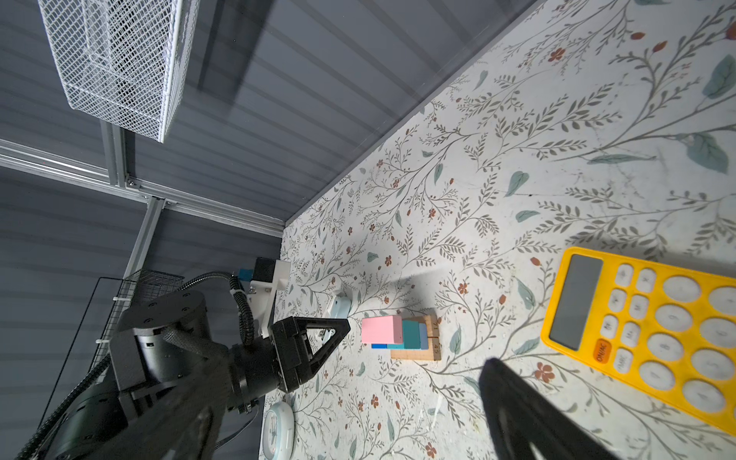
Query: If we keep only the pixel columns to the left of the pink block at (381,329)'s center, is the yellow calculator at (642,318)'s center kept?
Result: no
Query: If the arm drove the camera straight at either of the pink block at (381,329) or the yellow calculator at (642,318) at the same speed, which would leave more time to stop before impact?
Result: the pink block
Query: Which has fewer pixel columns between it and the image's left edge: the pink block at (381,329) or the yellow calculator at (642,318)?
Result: the pink block
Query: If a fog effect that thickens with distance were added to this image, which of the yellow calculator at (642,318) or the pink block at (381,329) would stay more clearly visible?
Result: the yellow calculator
